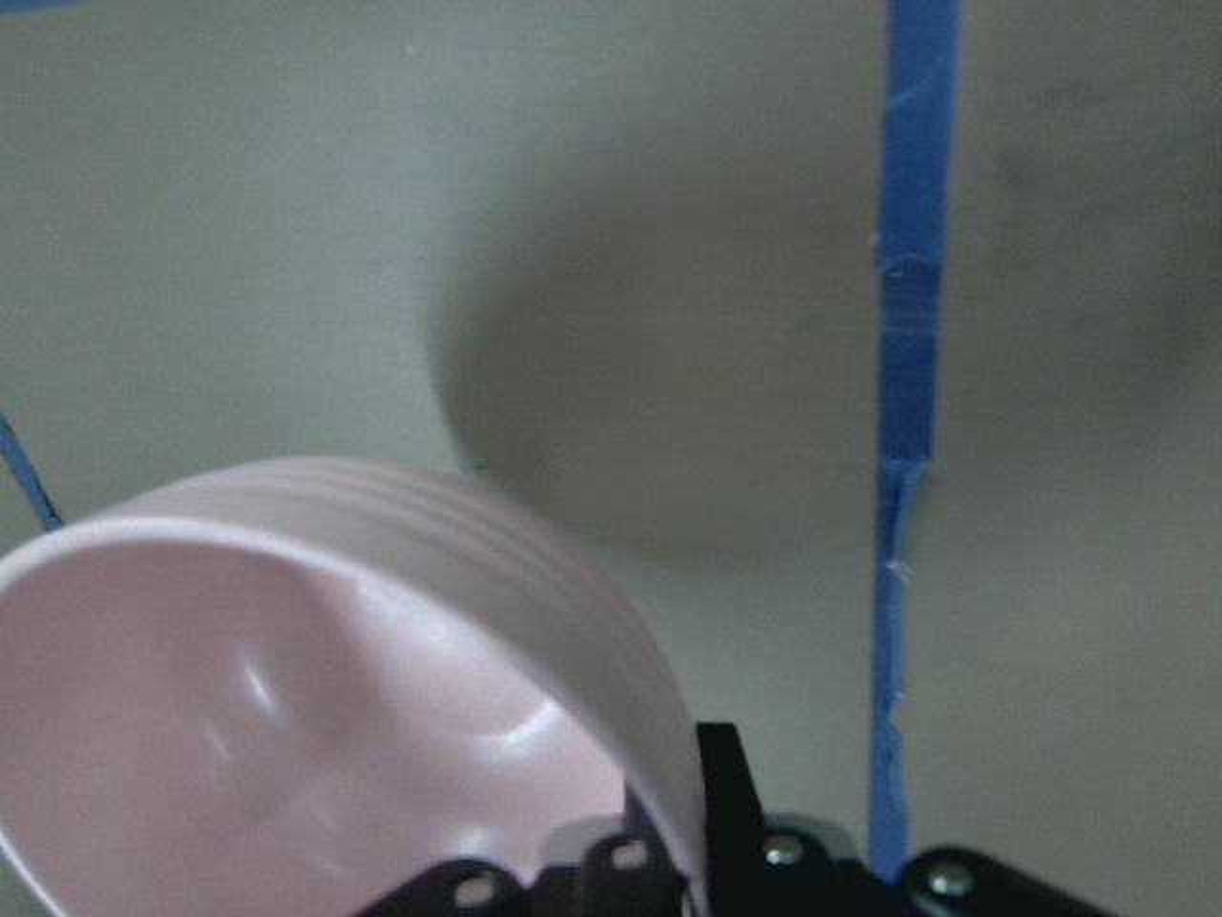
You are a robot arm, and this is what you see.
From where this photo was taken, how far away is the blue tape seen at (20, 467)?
0.255 m, roughly.
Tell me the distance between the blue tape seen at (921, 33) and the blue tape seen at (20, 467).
approx 0.259 m
